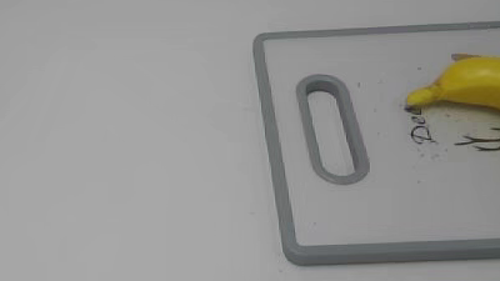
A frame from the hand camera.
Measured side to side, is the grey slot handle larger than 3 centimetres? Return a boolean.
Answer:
true
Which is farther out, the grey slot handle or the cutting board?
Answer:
The grey slot handle is the farther one.
